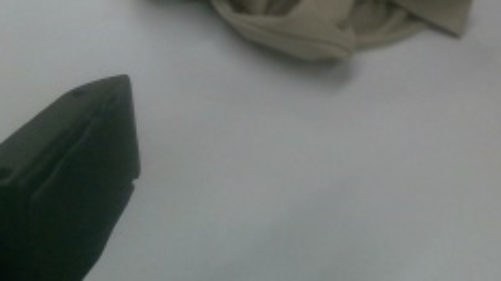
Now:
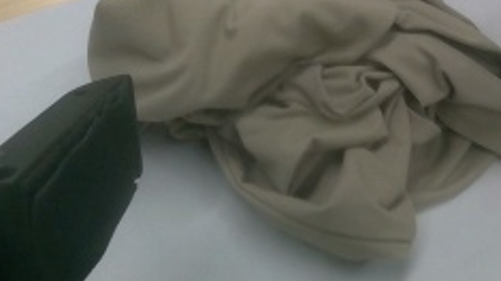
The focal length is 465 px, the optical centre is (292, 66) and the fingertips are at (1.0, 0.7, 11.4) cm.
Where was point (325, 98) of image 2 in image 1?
out of view
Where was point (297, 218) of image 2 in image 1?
[267, 28]
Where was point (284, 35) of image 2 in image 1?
out of view
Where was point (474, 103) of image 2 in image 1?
out of view
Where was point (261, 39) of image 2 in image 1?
out of view
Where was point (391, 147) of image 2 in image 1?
out of view
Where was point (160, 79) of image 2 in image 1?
out of view
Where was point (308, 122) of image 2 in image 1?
out of view
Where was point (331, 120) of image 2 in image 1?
out of view
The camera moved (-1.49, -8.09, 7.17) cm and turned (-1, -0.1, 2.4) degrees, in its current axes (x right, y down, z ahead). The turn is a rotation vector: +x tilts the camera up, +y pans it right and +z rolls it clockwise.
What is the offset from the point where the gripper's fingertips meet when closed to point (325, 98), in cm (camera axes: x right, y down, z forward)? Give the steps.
Same point in image 1: out of view, so can't triangulate
Estimated depth ≈ 19.2 cm
Right of the camera = (x - centre x) * depth / focal length = (325 - 292) * 19.2 / 465 = 1.4 cm
Down from the camera = (y - centre y) * depth / focal length = (98 - 66) * 19.2 / 465 = 1.3 cm
Offset = (right, down, depth) - fingertips = (1.4, 1.3, 19.2) - (1.0, 0.7, 11.4) = (0.4, 0.6, 7.8) cm
Between the fingers? no
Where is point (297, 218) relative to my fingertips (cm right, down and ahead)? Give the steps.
Same point in image 1: (267, 28)
Lens distortion: small
Corrected for the turn = (267, 28) rotated by (1, 0.1, -2.4) degrees = (266, 21)
Shift in y = 21 - 218 = -197 px
Pixels from centre = 21 - 66 = -45 px
Depth = (focal length * move down - pixels from centre * move ahead) / shift = (465 * (-8.09) - (-45) * 7.17) / (-197) = (-3761.85 - (-322.65)) / (-197) = -3439.2 / (-197) = 17.5 cm
Right of the camera = (x - centre x) * depth / focal length = (297 - 292) * 17.5 / 465 = 0.2 cm
Down from the camera = (y - centre y) * depth / focal length = (218 - 66) * 17.5 / 465 = 5.7 cm
Offset = (right, down, depth) - fingertips = (0.2, 5.7, 17.5) - (1.0, 0.7, 11.4) = (-0.8, 5.0, 6.1) cm
Between the fingers? no
